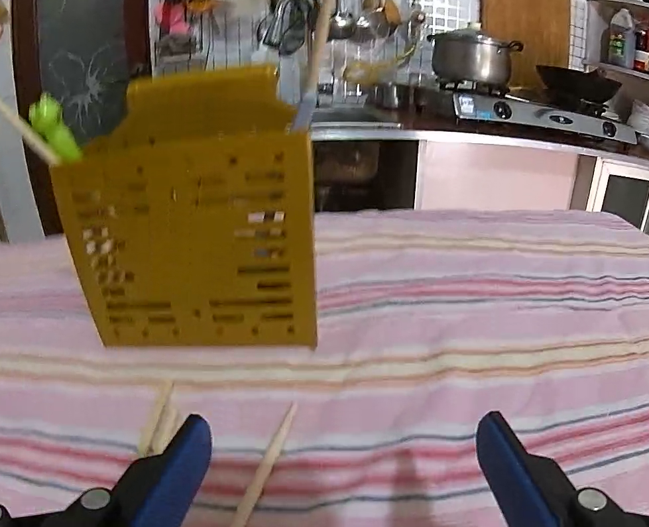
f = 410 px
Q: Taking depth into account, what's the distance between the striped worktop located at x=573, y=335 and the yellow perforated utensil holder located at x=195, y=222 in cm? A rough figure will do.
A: About 25 centimetres
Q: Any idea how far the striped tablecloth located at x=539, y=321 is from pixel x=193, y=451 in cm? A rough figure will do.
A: About 25 centimetres
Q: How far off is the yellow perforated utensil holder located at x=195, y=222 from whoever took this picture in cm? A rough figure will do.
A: About 21 centimetres
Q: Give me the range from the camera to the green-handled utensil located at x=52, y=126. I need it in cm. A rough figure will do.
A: About 18 centimetres
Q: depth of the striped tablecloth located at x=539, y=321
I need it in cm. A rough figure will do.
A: About 26 centimetres
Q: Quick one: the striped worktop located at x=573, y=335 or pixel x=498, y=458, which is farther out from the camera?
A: The striped worktop located at x=573, y=335
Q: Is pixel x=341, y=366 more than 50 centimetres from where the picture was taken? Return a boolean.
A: False
